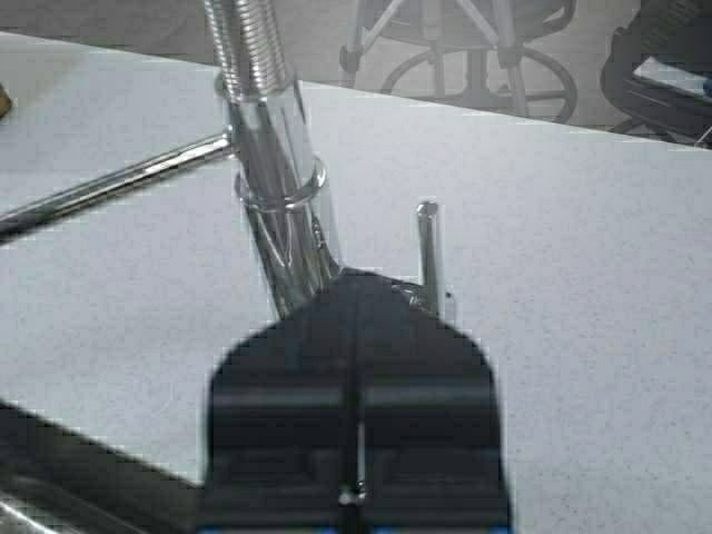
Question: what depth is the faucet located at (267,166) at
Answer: 28.5 cm

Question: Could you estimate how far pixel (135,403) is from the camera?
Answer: 52.9 cm

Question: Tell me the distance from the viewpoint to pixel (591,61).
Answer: 204.8 cm

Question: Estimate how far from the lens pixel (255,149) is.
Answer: 27.8 cm

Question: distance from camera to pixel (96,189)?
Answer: 27.5 cm

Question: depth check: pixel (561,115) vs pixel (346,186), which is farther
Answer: Pixel (561,115)

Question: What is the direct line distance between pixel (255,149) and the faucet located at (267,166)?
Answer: 1.0 cm

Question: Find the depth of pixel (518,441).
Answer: 47.9 cm

